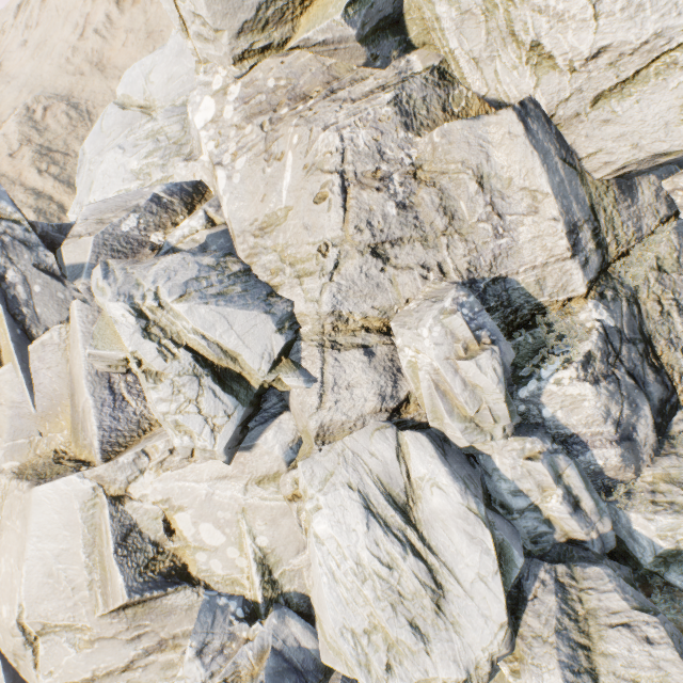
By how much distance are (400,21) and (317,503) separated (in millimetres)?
13654

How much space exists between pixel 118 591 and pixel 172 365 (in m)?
6.66

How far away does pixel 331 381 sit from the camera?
370 inches

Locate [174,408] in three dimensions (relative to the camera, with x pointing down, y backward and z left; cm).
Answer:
(179, -916, 448)

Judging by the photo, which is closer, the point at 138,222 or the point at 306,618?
the point at 306,618

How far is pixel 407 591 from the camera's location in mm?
8078

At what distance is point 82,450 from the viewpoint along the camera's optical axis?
10211 millimetres

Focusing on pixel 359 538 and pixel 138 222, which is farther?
pixel 138 222

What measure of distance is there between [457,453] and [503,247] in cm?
583

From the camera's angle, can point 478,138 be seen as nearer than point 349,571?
No

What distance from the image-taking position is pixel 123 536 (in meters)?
9.78

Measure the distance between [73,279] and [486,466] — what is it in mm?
13573

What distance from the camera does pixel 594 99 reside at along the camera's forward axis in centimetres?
879

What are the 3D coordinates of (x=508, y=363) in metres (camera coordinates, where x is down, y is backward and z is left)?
(0.55, -8.61, -4.21)

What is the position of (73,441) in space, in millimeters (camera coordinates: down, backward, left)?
(3036, -10391, 8166)

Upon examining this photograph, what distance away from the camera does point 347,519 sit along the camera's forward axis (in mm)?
8672

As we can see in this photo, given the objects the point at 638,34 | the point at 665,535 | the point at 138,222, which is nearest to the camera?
the point at 638,34

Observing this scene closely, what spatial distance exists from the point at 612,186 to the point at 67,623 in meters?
20.1

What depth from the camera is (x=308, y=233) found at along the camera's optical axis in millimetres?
9672

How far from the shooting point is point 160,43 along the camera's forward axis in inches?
1015

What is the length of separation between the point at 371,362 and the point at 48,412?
1009 cm

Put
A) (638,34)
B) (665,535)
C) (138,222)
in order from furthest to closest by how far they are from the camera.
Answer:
(138,222) > (665,535) > (638,34)

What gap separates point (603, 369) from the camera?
9242 mm
